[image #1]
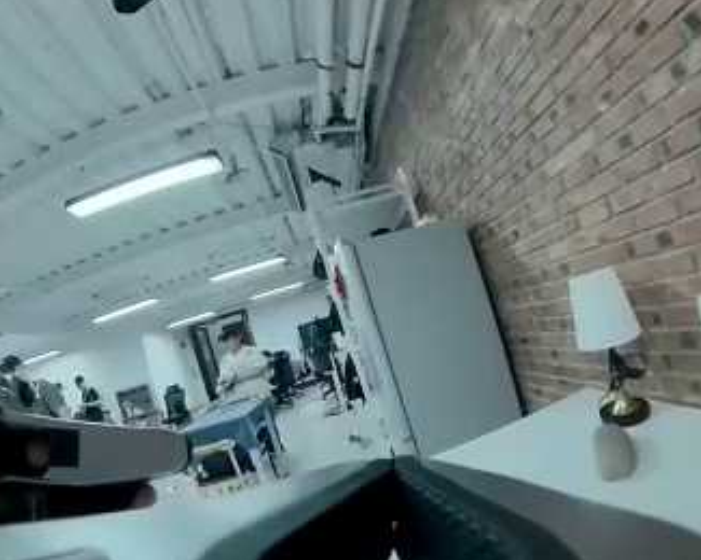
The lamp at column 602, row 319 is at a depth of 0.61m.
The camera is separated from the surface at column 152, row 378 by 4.19m.
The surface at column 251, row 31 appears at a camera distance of 1.70m.
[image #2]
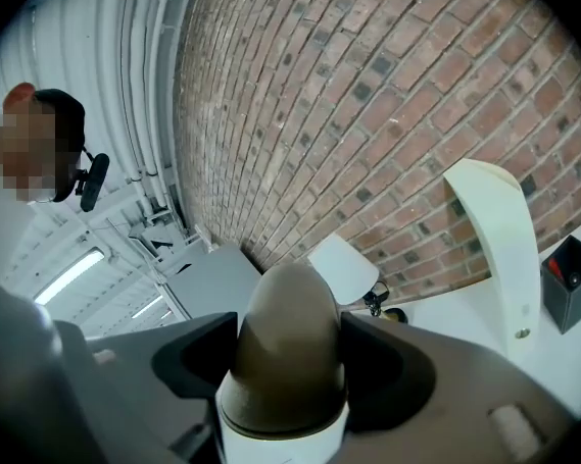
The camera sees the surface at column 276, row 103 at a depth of 0.42m.
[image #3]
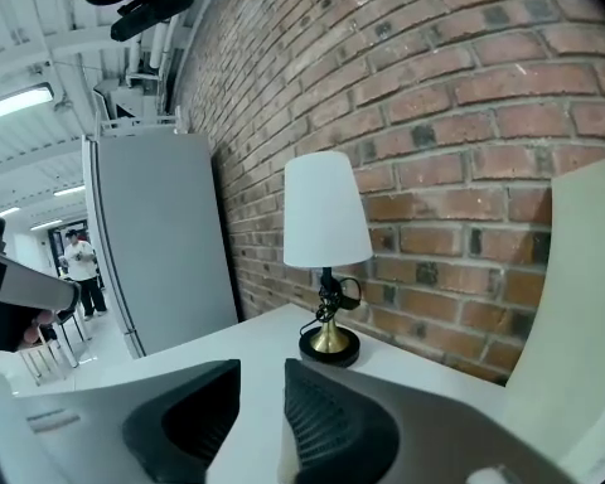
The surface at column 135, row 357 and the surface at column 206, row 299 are 0.43m apart.
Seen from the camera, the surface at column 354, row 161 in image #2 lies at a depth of 0.38m.
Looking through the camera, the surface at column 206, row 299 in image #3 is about 0.79m away.
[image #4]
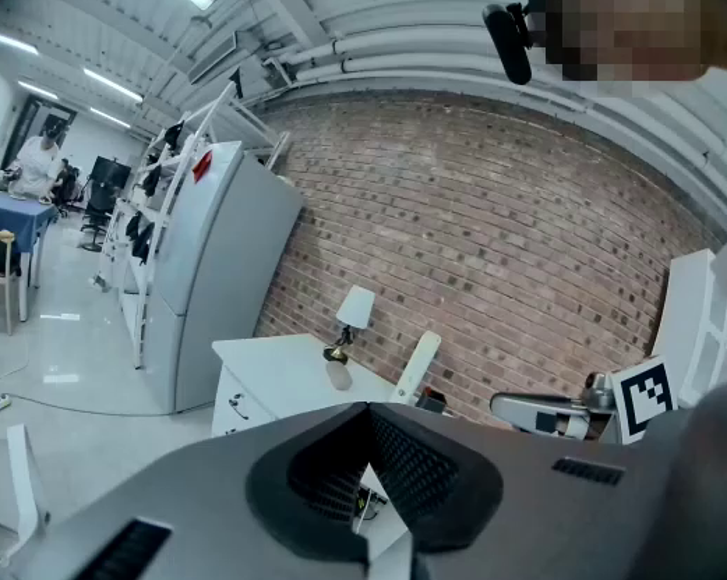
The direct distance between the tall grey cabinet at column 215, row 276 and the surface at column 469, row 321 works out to 1.27m.
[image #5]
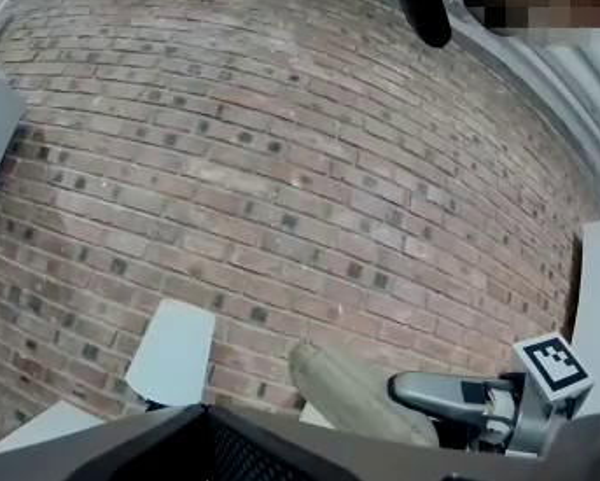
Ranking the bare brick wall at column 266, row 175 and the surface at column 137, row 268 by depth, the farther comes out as the bare brick wall at column 266, row 175.
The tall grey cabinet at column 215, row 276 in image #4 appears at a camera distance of 0.96m.
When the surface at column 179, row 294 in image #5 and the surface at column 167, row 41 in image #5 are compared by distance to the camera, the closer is the surface at column 179, row 294 in image #5.
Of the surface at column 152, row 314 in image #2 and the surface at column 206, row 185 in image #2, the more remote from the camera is the surface at column 152, row 314 in image #2.
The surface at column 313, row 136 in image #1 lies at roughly 2.56m from the camera.
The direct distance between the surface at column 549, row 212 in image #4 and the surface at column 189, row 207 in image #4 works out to 1.79m.
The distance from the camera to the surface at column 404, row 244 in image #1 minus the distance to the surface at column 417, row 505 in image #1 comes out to 1.24m.
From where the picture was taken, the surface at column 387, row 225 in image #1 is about 2.52m away.
